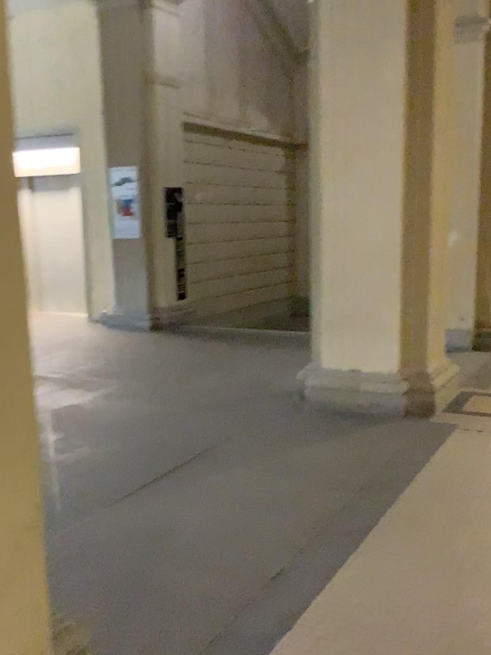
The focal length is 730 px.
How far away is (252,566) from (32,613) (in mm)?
1300

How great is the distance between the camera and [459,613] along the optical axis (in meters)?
2.51

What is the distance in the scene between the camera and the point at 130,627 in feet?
8.30

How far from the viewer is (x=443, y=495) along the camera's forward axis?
3.60m

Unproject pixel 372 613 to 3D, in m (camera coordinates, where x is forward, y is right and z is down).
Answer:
(2.53, 0.44, 1.00)

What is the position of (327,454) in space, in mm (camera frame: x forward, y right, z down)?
(4327, 488, 752)

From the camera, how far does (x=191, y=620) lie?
255cm

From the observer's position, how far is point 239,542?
10.4 feet

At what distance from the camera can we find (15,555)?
1.72 metres

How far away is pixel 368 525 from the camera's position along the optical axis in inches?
129

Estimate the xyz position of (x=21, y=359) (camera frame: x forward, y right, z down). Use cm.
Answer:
(170, -52, 7)

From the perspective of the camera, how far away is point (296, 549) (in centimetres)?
307

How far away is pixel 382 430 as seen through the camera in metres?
4.78
